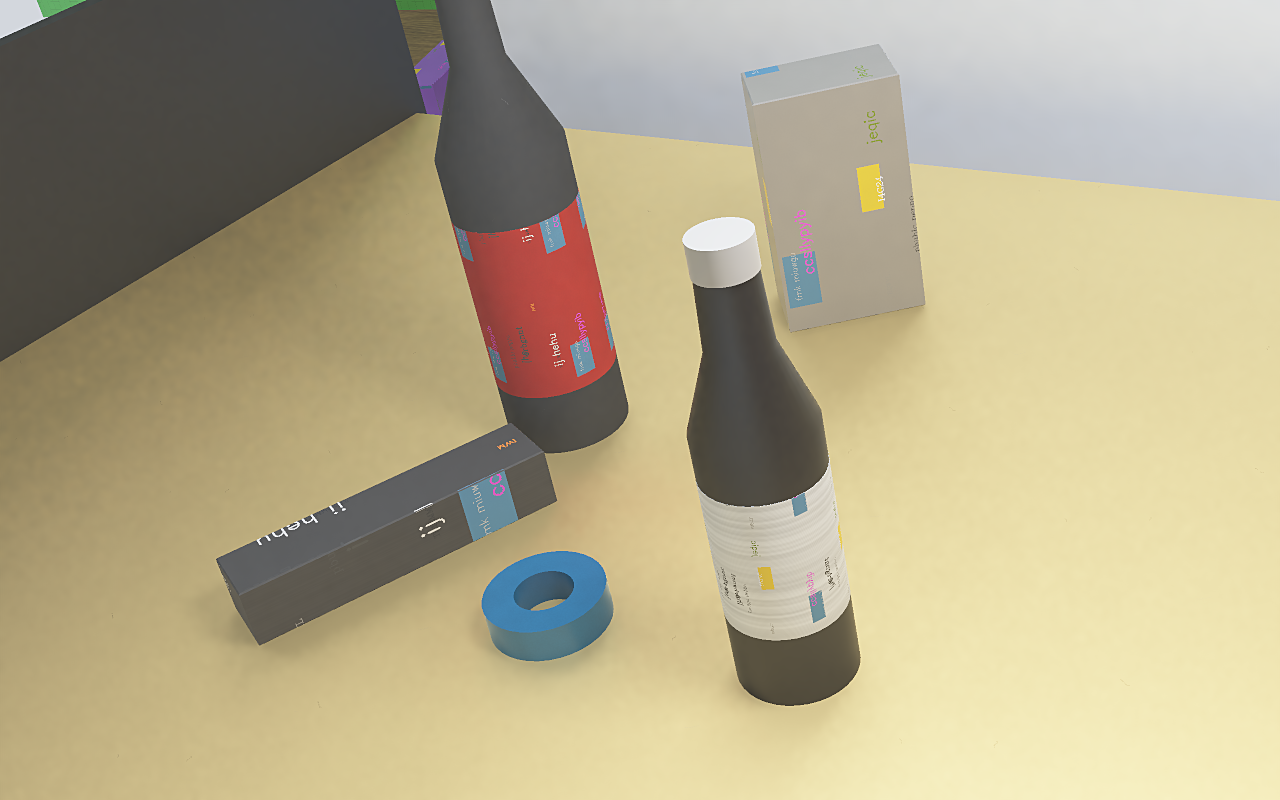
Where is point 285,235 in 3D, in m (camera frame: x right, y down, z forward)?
(-0.297, -0.138, 1.350)

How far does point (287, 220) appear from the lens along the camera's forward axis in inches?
54.24

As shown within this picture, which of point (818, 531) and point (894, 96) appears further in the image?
point (894, 96)

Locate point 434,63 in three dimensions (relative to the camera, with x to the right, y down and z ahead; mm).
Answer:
(-267, -436, 2087)

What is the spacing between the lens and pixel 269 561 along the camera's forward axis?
87.1cm

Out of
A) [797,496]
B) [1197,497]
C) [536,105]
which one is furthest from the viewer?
[536,105]

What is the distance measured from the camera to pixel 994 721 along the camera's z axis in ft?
2.348

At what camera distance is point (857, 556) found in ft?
2.738

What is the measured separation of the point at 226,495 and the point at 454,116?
29.5 cm

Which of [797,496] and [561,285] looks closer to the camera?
[797,496]

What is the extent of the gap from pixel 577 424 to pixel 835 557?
28.1 cm

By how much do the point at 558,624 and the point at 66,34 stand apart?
71.2cm

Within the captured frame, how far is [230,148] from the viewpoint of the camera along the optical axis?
4.531 ft

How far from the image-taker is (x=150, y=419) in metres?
1.116

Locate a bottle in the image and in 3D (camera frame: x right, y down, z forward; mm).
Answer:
[765,484], at (53, 36, 684)

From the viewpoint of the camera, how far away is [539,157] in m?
0.886

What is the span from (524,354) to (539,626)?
0.196 metres

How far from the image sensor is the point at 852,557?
835 millimetres
